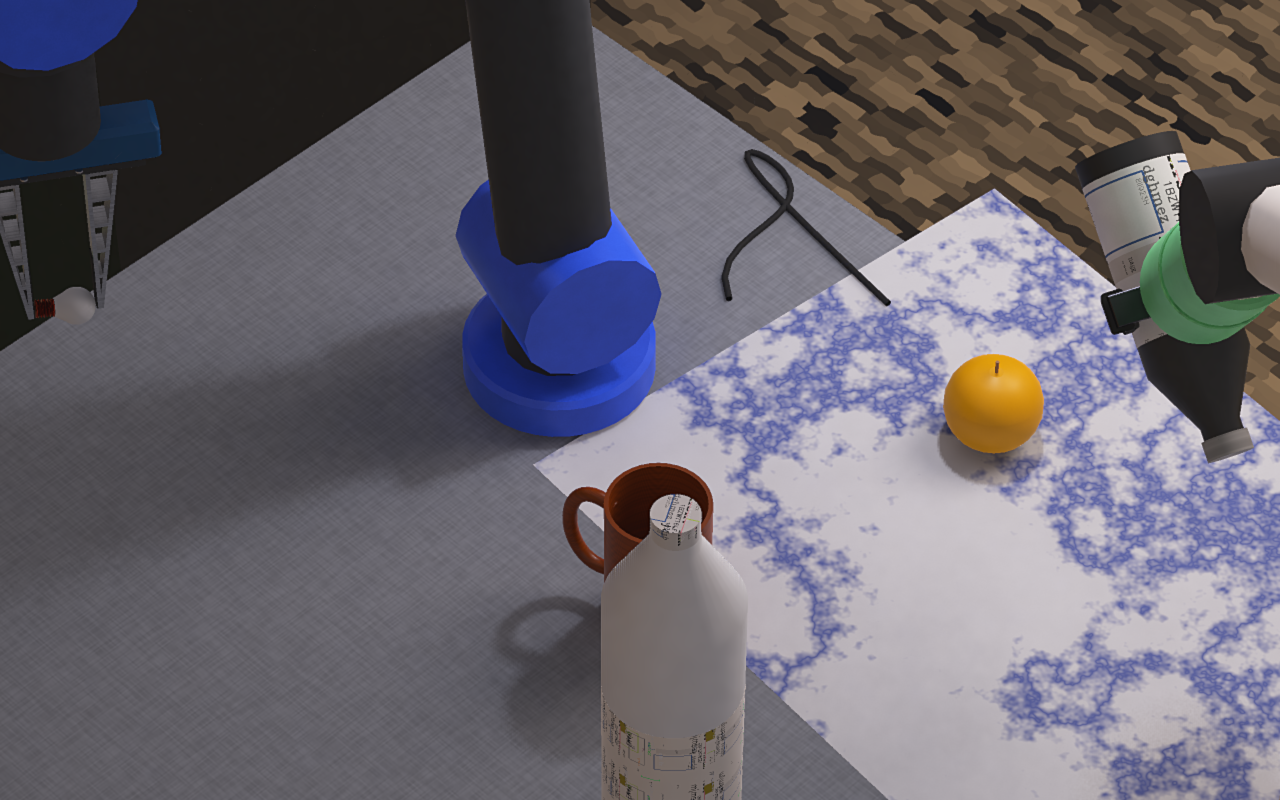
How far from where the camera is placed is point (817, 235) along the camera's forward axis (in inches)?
122.54

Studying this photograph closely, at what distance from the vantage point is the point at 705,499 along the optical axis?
280.8 cm

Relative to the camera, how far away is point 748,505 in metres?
2.946

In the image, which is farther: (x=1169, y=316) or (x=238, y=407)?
(x=238, y=407)

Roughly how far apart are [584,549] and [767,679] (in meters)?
0.149

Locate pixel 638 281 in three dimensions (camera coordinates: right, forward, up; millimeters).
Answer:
(-1, 2915, 80)

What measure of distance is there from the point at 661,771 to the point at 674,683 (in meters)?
0.086

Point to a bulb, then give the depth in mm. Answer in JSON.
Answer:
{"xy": [68, 306], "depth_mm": 2751}

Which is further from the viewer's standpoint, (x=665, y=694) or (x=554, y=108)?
(x=554, y=108)

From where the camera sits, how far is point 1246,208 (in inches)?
94.96

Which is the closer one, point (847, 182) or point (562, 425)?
point (562, 425)

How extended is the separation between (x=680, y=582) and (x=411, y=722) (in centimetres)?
34.2

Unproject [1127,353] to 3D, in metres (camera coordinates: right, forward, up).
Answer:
(0.342, 3.042, 0.033)

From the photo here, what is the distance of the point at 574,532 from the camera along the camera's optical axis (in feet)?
9.384

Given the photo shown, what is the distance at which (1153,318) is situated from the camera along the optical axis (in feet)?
8.602

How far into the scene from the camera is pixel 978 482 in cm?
296.0

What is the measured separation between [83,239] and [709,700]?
1472mm

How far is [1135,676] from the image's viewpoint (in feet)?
9.340
